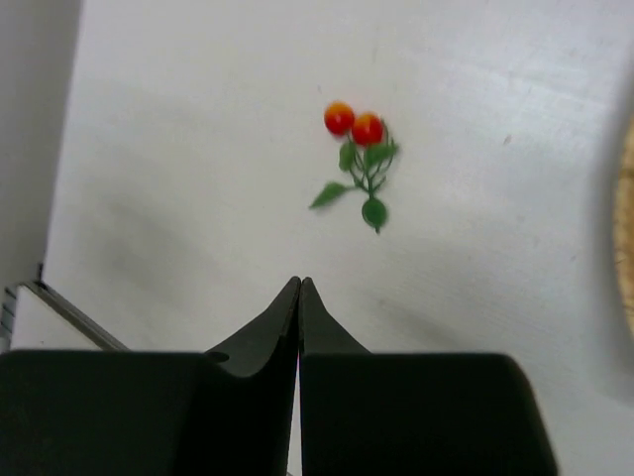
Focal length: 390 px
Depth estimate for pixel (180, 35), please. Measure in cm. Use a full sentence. Seen from the camera, pixel (180, 35) lies at a depth of 39.6 cm.
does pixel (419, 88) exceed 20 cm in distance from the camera Yes.
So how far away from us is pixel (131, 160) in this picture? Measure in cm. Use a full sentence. The distance from the camera to pixel (131, 160) is 44.6 cm.
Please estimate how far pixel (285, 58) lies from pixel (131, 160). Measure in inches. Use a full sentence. The Euclidean distance from pixel (285, 58) to pixel (131, 160) measures 8.9 in.
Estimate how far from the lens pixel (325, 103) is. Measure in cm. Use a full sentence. In camera coordinates, pixel (325, 103) has a depth of 32.7 cm.
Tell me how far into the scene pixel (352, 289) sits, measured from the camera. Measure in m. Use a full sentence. The camera is separated from pixel (352, 289) by 0.331 m.
